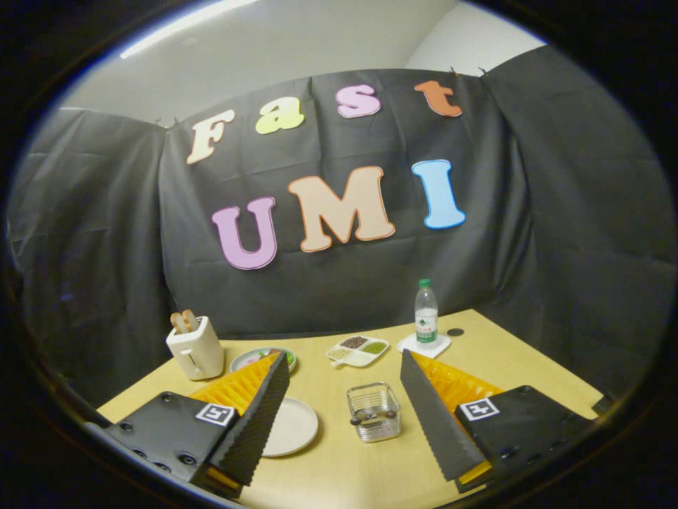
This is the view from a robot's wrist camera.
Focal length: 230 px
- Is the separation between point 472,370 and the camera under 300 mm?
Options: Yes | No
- No
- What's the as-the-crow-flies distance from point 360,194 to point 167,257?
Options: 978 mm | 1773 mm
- 978 mm
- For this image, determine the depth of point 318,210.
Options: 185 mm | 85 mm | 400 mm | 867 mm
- 867 mm
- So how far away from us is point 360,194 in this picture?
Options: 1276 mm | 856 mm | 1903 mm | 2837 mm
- 856 mm
